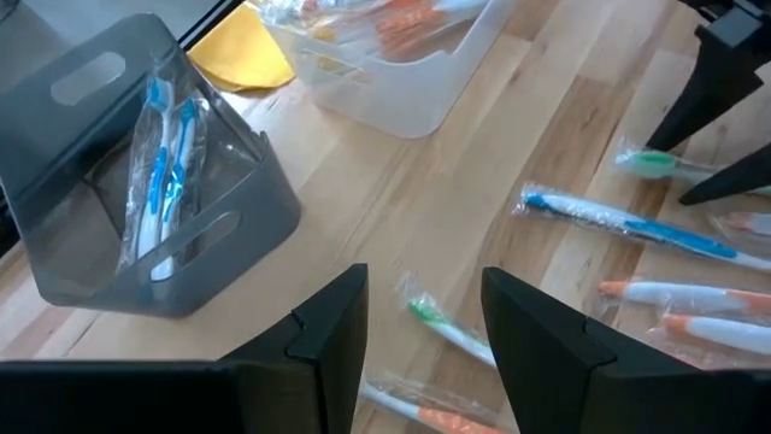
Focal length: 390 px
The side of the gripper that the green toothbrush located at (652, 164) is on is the right.
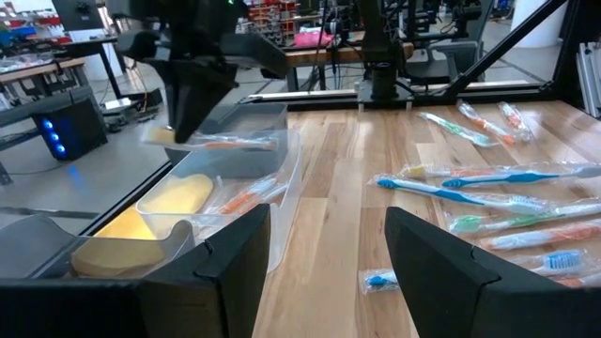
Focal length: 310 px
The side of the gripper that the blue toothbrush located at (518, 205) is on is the right.
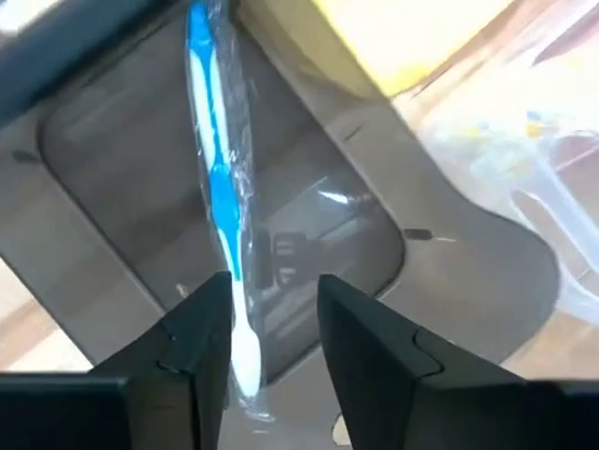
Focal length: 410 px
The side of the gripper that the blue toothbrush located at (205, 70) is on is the left.
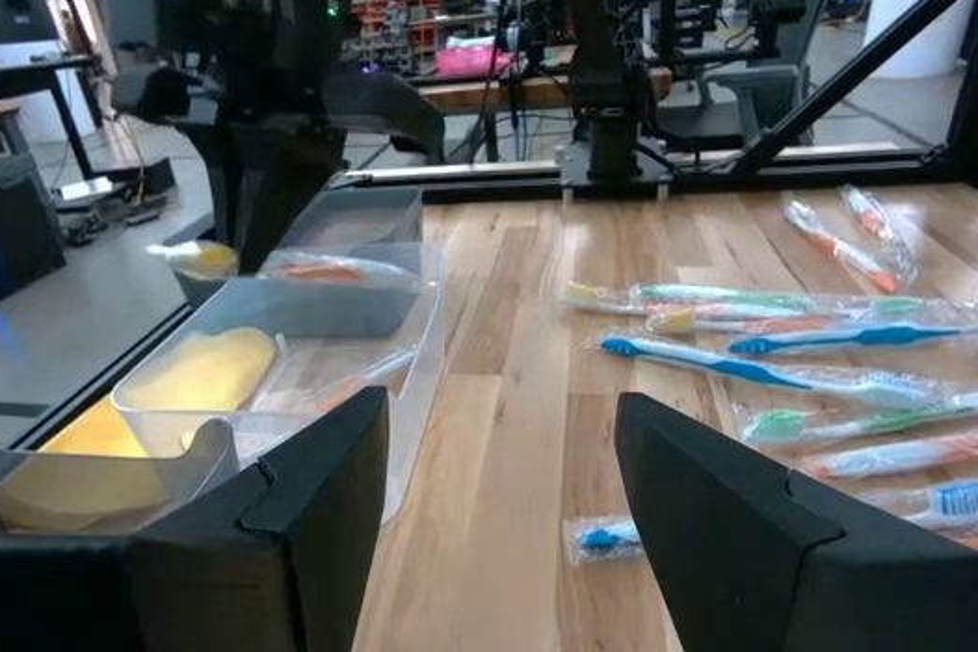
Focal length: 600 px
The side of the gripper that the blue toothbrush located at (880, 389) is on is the right.
